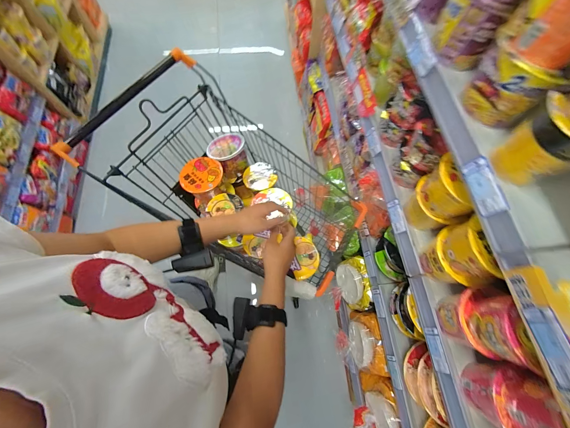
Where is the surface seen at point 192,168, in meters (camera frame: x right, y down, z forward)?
(-0.303, -0.150, 0.801)

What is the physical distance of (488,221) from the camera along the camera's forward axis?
1.323 ft

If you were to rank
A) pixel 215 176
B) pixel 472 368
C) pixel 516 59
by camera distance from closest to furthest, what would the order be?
pixel 516 59 → pixel 472 368 → pixel 215 176

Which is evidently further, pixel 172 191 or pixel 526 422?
pixel 172 191

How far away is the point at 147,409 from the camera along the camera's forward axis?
7.25 inches

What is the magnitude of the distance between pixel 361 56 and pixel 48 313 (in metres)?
1.015

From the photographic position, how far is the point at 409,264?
26.06 inches

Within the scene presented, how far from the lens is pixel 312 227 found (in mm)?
1039

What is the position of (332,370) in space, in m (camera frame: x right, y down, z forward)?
(0.356, 1.171, 1.845)

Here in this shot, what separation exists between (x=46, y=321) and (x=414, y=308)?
2.347ft

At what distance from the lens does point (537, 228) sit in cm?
38.4

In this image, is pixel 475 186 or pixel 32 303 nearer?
pixel 32 303

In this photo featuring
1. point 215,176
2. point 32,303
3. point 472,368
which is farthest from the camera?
point 215,176

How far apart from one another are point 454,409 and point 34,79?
2.282m

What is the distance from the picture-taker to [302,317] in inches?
73.71

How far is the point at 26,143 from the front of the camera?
1.290 metres

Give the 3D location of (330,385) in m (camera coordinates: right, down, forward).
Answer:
(0.338, 1.264, 1.820)

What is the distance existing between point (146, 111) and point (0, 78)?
127.9cm

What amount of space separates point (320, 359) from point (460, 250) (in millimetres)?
1777

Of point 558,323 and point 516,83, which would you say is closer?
point 558,323

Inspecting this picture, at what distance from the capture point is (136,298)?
9.81 inches

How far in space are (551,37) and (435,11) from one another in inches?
11.89

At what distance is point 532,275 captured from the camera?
0.347 m
